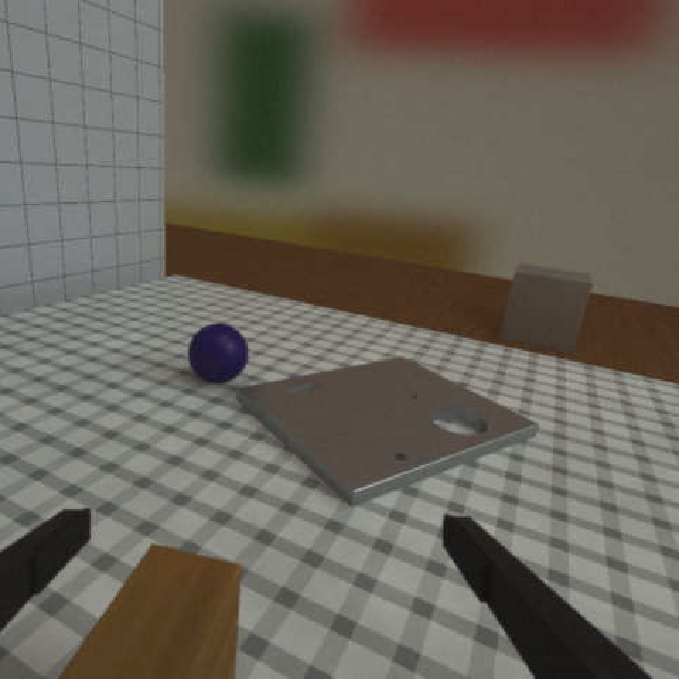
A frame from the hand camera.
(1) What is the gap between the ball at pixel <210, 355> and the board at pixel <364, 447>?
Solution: 2 cm
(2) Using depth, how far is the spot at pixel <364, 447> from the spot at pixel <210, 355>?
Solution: 16 cm
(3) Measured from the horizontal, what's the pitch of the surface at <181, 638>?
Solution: 0 deg
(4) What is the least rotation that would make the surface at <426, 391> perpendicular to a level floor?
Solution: 90 deg
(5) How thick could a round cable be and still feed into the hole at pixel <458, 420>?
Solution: 5 cm
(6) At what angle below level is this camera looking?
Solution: 19 deg
